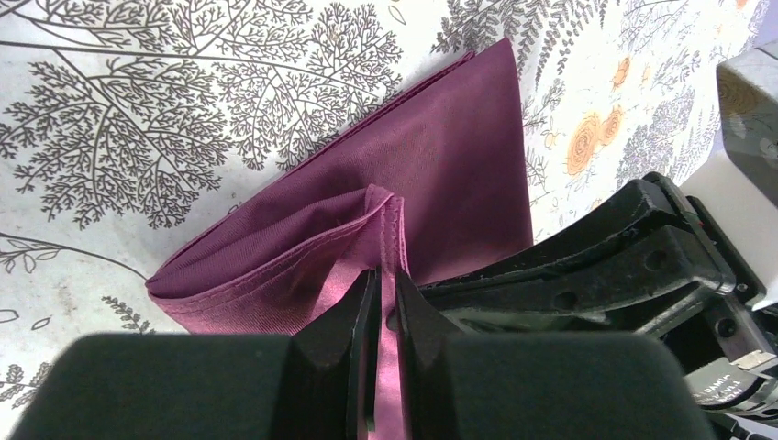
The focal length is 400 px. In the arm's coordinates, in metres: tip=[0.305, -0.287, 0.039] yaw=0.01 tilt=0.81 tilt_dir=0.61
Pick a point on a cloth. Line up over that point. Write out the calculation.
Cloth: at (406, 199)
Spot straight below the gripper: (367, 262)
Error right in the picture ≈ 0.027 m
Error up in the picture ≈ 0.018 m
Picture right, in the arm's axes = (cos(yaw), sin(yaw)) = (cos(0.01), sin(0.01)) = (1.000, 0.010)
Picture up, in the arm's axes = (-sin(yaw), cos(yaw)) = (-0.010, 1.000)
Move = error right × picture right + error up × picture up = 0.027 × (1.000, 0.010) + 0.018 × (-0.010, 1.000) = (0.027, 0.018) m
Goal = tip + move = (0.305, -0.287) + (0.027, 0.018) = (0.332, -0.269) m
Distance to move = √(0.027² + 0.018²) = 0.032 m
Lined up before the move (within 0.02 m)? 0.032 ≥ 0.02, so no
